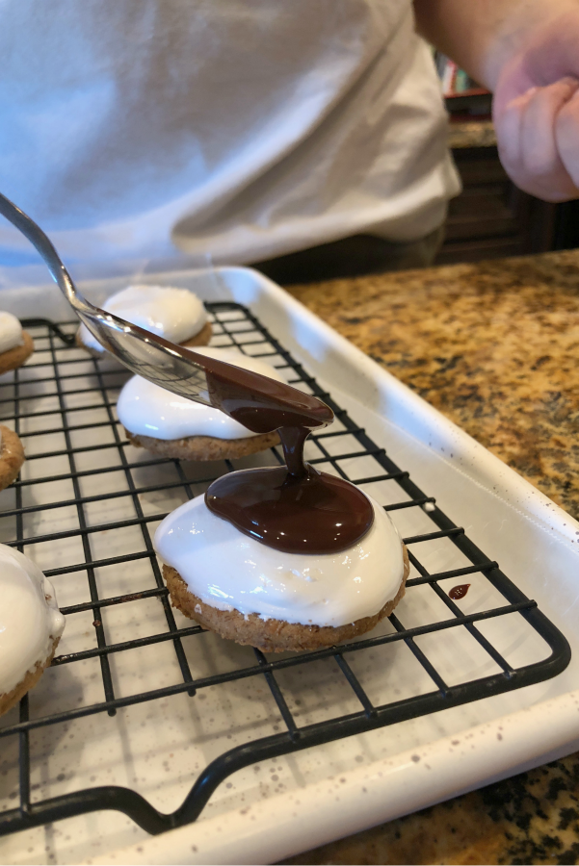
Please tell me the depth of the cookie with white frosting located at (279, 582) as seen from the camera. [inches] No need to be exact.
About 9in from the camera.

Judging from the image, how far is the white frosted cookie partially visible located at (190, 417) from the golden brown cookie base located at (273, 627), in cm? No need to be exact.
About 11cm apart.

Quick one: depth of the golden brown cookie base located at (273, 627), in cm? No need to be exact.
It's 22cm away.

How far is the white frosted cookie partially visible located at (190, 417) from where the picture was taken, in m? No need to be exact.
Roughly 0.31m from the viewpoint.

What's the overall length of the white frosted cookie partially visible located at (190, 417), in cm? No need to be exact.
Maybe 6cm.

